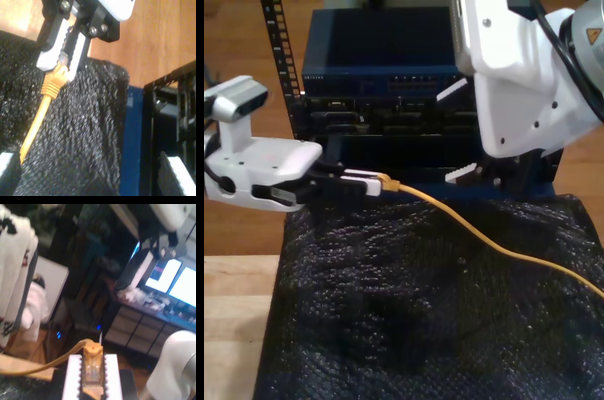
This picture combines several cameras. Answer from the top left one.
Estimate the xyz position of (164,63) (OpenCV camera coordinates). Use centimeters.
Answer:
(49.8, -26.3, 189.0)

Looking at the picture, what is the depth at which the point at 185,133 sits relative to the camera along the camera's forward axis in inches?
19.69

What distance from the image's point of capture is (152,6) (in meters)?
1.958

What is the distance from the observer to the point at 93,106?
1.796 feet

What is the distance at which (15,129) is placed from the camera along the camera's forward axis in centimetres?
46.7

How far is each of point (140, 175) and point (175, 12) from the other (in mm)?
1785

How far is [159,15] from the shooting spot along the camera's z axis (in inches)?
77.82

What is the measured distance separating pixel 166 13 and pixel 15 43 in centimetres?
177.4

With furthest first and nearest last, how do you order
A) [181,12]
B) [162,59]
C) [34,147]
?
[181,12] > [162,59] > [34,147]

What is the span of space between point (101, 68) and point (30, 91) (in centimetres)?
17.4

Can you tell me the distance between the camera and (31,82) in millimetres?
493

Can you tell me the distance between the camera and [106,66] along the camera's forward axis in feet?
1.913

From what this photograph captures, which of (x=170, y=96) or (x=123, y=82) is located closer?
(x=123, y=82)

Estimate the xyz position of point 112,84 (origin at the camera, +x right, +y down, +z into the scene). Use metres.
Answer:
(0.033, -0.032, 0.580)

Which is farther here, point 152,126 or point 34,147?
point 152,126

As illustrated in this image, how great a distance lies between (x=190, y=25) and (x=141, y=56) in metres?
0.638

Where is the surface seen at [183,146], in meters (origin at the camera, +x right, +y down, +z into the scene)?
(0.168, 0.097, 0.501)

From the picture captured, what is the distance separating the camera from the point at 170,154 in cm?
63.8

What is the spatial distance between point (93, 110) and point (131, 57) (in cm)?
128.1

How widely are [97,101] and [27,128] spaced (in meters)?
0.164

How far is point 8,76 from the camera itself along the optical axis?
1.561 ft

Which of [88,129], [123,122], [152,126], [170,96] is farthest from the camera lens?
[170,96]
